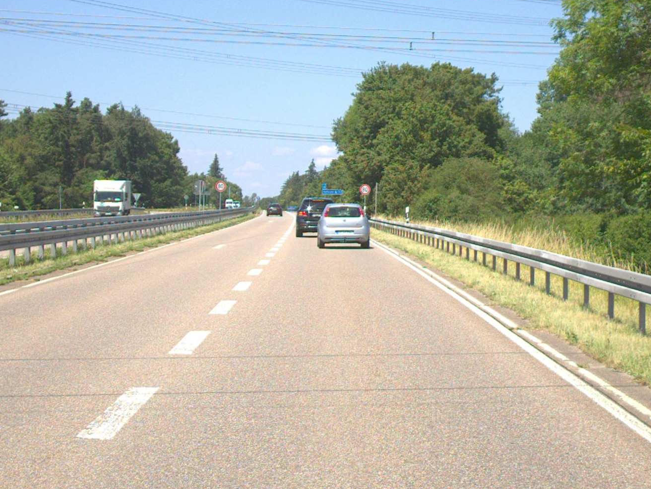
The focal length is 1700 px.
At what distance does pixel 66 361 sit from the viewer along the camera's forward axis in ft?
52.5

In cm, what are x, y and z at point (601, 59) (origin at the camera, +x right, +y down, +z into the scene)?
(615, -411, 3793)

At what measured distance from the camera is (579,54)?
3779 cm

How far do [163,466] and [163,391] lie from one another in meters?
3.90

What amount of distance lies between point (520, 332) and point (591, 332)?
1579 mm

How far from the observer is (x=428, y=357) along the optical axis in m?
16.6

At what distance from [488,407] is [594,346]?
5.53 metres

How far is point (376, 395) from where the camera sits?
526 inches

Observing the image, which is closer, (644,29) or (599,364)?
(599,364)

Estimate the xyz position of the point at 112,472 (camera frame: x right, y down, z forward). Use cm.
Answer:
(-120, 127, 961)

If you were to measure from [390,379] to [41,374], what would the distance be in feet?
9.93

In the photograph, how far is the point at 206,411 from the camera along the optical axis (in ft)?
40.6

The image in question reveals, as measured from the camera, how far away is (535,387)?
45.8 ft

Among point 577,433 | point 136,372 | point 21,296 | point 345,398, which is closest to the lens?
point 577,433

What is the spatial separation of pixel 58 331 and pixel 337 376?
5.70 meters

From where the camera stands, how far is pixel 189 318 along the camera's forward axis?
71.2ft

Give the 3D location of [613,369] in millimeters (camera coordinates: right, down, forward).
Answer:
(2616, 1128, 15443)

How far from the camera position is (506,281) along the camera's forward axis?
2958 cm

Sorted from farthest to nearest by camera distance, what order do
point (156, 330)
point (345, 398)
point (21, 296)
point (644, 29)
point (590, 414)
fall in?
point (644, 29) → point (21, 296) → point (156, 330) → point (345, 398) → point (590, 414)

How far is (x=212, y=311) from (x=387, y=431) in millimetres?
11634

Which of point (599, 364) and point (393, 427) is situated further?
point (599, 364)

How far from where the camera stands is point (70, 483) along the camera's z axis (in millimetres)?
9201
